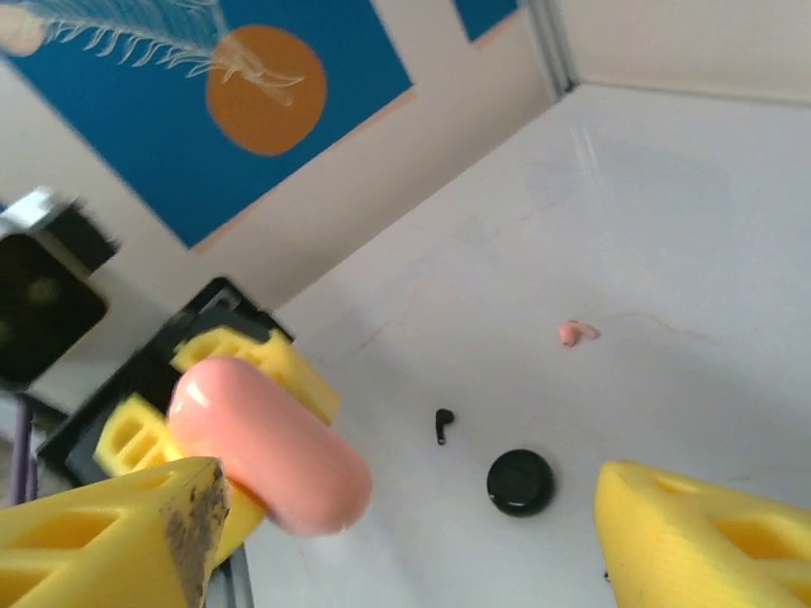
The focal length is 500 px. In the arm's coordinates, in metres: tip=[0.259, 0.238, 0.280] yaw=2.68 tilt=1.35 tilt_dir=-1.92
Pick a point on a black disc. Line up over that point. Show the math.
Black disc: pixel (520, 483)
Going straight down, the gripper lands: below the picture
Error right in the picture ≈ -0.038 m
Error up in the picture ≈ 0.133 m
Picture right, in the arm's axes = (cos(yaw), sin(yaw)) = (cos(2.68), sin(2.68)) = (-0.895, 0.445)
Picture up, in the arm's axes = (-sin(yaw), cos(yaw)) = (-0.445, -0.895)
Move = error right * picture right + error up * picture up = -0.038 * (-0.895, 0.445) + 0.133 * (-0.445, -0.895) = (-0.025, -0.136) m
Target = tip + move = (0.259, 0.238) + (-0.025, -0.136) = (0.234, 0.102) m
Distance to move = sqrt((-0.025)^2 + (-0.136)^2) = 0.138 m
Already lined up (within 0.02 m)? 0.138 >= 0.02, so no
